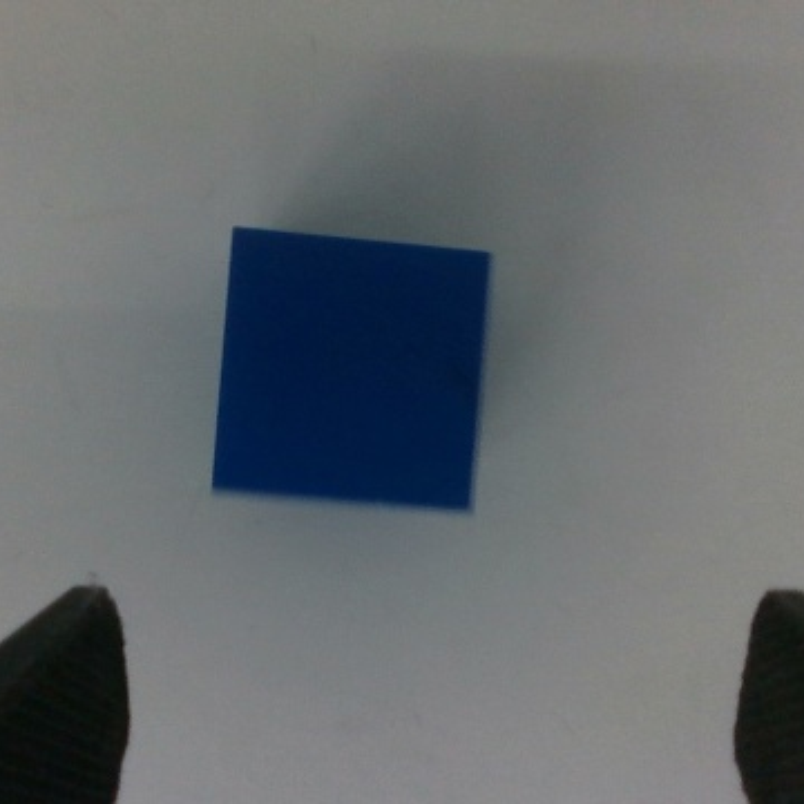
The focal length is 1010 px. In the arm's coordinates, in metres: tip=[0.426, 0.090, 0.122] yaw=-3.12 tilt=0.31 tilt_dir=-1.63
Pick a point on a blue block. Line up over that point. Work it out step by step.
Blue block: at (353, 353)
Going straight down, the gripper lands at: (389, 510)
Offset right in the picture: about -0.009 m
Offset up in the picture: about 0.037 m
Picture right, in the arm's axes = (cos(yaw), sin(yaw)) = (cos(-3.12), sin(-3.12)) = (-1.000, -0.022)
Picture up, in the arm's axes = (-sin(yaw), cos(yaw)) = (0.022, -1.000)
Move = offset right * picture right + offset up * picture up = -0.009 * (-1.000, -0.022) + 0.037 * (0.022, -1.000) = (0.010, -0.037) m
Target = tip + move = (0.426, 0.090) + (0.010, -0.037) = (0.436, 0.053) m
Length of the move = sqrt(0.010^2 + (-0.037)^2) = 0.038 m
Already lined up (within 0.02 m)? 0.038 >= 0.02, so no
